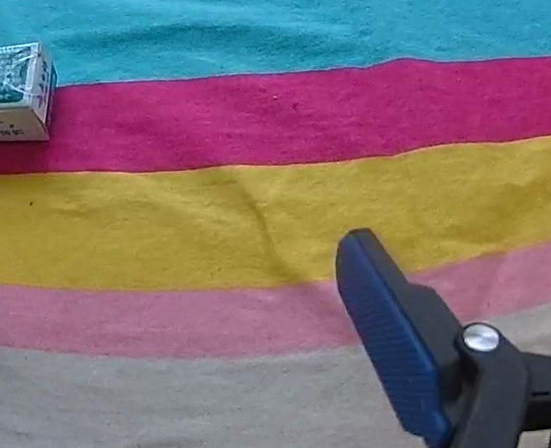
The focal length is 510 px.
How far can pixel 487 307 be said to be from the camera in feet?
0.563

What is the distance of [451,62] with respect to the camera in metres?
0.212

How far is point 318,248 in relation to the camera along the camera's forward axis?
6.96 inches

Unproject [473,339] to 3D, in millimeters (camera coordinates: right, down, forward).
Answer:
(35, 22, 84)

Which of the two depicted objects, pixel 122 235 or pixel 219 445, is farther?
pixel 122 235

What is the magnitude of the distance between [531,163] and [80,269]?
17.8 centimetres

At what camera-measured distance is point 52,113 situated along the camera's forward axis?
0.191 m

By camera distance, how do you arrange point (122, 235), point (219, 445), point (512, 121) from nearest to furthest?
point (219, 445)
point (122, 235)
point (512, 121)

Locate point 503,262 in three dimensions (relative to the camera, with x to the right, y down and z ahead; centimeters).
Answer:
(8.5, 1.8, 17.8)

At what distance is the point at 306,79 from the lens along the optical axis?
0.204 meters

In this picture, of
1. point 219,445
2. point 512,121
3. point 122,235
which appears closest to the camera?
point 219,445

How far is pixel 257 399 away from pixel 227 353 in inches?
0.71

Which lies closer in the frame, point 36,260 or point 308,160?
point 36,260

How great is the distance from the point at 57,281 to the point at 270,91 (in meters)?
0.109

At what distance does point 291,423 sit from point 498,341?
0.288 feet

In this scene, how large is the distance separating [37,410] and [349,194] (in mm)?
130

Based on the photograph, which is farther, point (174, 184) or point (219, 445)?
point (174, 184)

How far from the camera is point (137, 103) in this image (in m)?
0.195

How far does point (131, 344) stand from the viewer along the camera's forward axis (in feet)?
0.527

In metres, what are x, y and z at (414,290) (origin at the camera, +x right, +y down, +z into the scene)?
(0.028, 0.014, 0.100)

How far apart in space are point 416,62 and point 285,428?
151mm

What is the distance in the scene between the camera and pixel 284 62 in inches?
8.13

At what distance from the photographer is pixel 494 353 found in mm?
81
